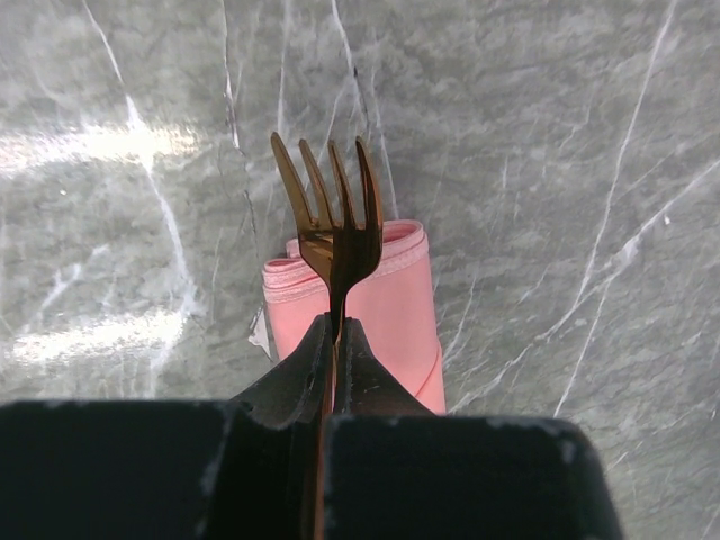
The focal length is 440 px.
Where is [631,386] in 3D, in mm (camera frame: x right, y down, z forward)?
(198, 82, 316)

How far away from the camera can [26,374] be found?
0.680ft

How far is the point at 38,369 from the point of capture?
208 millimetres

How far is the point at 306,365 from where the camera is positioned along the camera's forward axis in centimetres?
9.8

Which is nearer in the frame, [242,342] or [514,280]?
[242,342]

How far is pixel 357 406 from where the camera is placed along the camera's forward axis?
0.077 metres

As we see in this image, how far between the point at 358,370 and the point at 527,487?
6.6 cm

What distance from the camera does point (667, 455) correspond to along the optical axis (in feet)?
1.154

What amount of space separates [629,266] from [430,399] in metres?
0.158

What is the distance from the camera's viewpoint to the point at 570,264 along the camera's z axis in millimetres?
270

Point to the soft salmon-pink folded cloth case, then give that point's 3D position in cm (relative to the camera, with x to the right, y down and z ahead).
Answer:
(399,305), at (2.1, 1.6, 22.0)

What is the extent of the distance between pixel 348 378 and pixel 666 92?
271 millimetres

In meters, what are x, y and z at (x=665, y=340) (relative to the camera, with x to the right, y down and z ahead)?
(0.219, 0.048, 0.311)

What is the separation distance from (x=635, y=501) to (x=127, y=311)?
1.334ft

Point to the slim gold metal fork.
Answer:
(326, 215)

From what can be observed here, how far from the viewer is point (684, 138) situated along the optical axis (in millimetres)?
263

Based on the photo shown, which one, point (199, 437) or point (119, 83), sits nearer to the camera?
point (199, 437)

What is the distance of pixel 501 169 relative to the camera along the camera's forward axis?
0.782 feet
